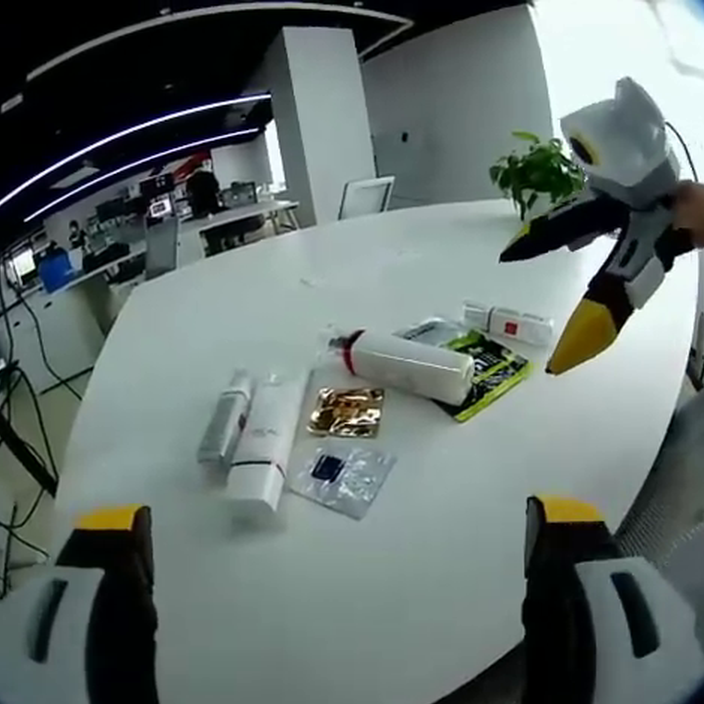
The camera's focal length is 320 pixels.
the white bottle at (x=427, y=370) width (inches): 2
